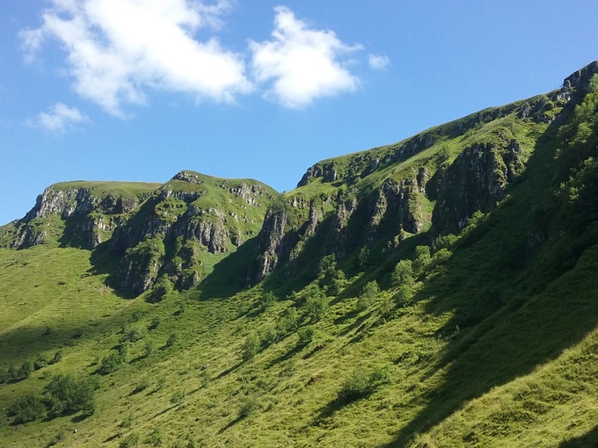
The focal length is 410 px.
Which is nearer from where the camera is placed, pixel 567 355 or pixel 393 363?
pixel 567 355

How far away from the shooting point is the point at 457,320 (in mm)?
66469

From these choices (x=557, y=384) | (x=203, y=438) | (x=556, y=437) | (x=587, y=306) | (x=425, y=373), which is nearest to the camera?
(x=556, y=437)

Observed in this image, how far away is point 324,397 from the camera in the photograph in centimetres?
6163

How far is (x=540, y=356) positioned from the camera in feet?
133

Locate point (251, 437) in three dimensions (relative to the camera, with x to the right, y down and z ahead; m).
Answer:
(-6.53, 29.80, 56.42)

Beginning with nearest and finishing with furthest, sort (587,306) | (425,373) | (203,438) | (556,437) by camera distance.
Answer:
(556,437) < (587,306) < (425,373) < (203,438)

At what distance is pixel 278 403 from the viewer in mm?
66724

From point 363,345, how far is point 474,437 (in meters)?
42.0

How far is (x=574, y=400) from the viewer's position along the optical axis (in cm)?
3017

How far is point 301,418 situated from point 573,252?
45.8 m

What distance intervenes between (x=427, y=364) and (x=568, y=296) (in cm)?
1986

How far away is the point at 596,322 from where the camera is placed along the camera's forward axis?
38.5 meters

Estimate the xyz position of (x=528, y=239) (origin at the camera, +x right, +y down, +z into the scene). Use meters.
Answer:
(43.07, 2.88, 76.30)

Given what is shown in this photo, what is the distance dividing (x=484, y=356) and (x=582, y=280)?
15362 mm

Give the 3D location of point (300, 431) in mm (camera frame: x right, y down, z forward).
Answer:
(194, 27778, 54191)

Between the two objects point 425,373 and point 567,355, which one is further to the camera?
point 425,373

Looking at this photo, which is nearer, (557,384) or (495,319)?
(557,384)

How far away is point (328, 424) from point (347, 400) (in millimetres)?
5915

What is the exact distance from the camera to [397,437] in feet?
140

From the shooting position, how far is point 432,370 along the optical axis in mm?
54244

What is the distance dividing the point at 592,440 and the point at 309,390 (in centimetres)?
4799

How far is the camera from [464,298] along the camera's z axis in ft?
240
